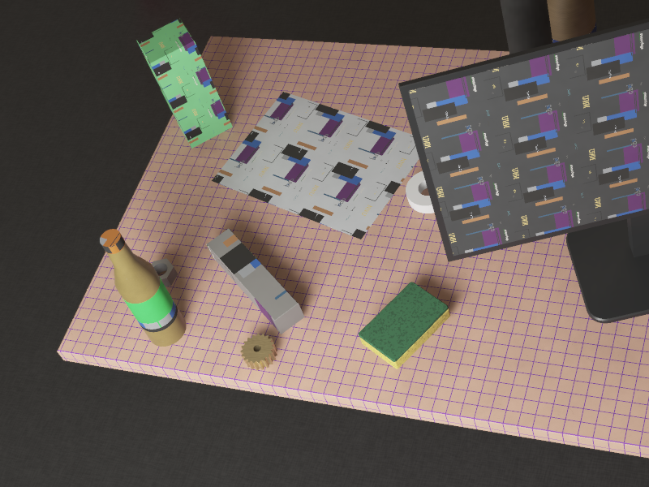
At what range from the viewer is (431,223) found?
73.92 inches

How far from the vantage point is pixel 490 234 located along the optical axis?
1.651 m

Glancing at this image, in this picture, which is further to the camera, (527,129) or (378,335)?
(378,335)

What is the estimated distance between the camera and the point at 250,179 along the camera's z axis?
6.627 feet

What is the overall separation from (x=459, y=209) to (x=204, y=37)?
1.727m

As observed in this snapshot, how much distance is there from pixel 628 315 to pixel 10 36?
2213mm

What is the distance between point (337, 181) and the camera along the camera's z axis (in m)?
1.972

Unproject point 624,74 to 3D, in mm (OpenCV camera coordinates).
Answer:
(346, -195, 1447)

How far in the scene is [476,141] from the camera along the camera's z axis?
1.507 meters

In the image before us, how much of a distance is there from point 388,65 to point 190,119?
0.344 meters

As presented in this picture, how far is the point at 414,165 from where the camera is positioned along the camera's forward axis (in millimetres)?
1954

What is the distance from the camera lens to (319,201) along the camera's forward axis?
6.419 ft

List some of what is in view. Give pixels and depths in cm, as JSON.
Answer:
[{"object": "gear", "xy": [259, 351], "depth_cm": 178.9}]

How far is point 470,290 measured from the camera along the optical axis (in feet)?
5.866

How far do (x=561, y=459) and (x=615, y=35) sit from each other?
1.070 metres

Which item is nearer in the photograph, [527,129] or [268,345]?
[527,129]

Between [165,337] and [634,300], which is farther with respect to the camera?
[165,337]

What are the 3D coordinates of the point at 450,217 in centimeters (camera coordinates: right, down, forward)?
(16.2, -3.4, 161.3)
